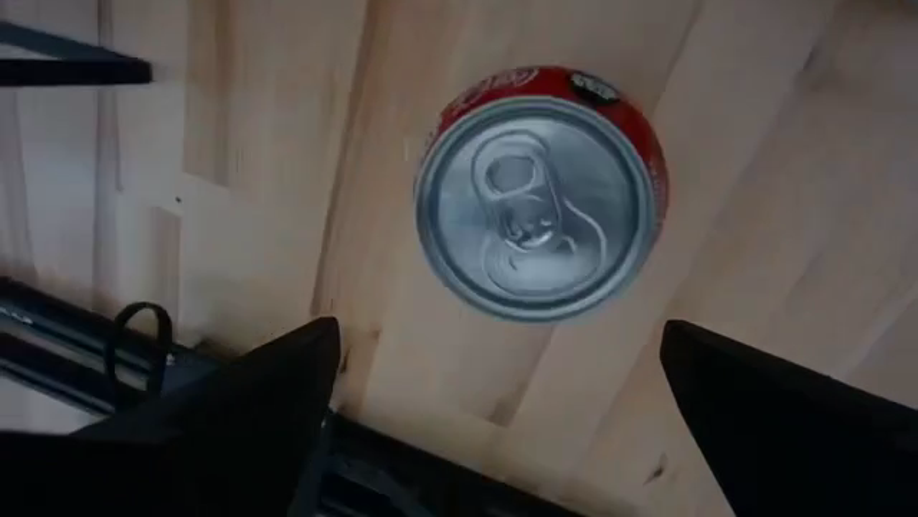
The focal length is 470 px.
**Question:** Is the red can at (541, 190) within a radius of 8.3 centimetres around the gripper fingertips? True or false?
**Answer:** true

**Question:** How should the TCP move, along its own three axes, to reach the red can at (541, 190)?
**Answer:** 0.7 centimetres to the right, 3.5 centimetres up, 0.5 centimetres forward

